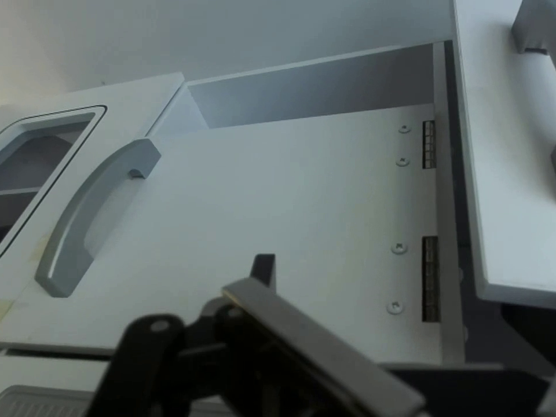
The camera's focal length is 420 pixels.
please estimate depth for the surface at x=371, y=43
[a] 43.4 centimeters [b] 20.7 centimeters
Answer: a
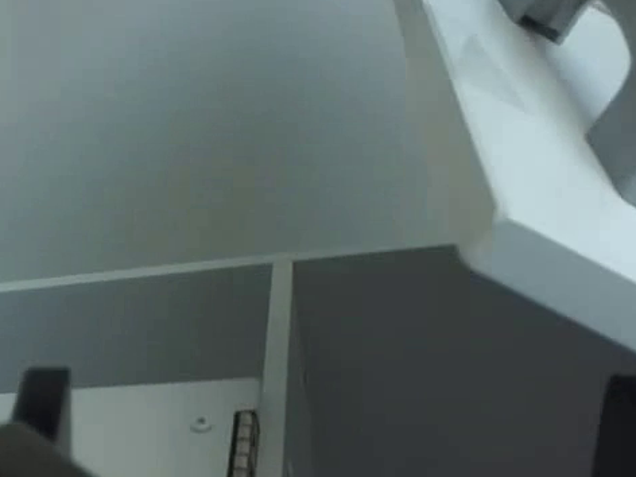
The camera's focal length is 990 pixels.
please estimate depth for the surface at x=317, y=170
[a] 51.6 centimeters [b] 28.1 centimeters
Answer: a
